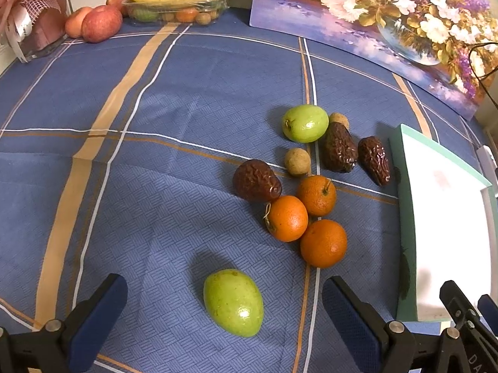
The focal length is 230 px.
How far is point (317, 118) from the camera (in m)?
0.204
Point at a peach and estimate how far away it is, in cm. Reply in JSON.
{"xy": [101, 23], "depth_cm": 26.3}
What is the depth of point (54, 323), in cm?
6.0
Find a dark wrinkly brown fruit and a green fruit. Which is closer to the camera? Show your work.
Dark wrinkly brown fruit: at (256, 182), depth ≈ 17.4 cm
Green fruit: at (232, 297), depth ≈ 14.2 cm
Comparison: 14.2 < 17.4
Closer: green fruit
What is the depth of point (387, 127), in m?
0.247
